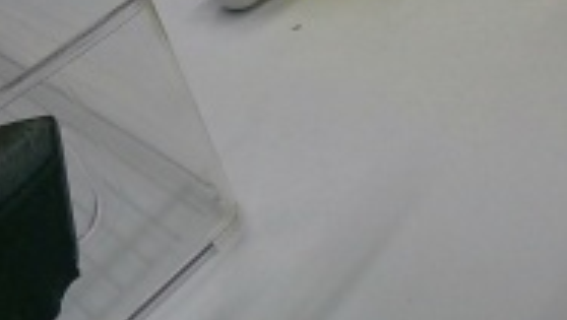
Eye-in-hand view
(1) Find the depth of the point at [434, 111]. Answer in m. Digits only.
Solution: 0.209
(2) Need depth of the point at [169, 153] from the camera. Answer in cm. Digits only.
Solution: 16.4
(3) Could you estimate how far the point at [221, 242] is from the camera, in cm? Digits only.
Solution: 19.2
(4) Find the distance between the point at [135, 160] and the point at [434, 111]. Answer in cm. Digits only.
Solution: 9.9
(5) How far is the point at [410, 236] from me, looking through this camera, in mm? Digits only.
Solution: 177
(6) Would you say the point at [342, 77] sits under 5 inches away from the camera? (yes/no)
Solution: No
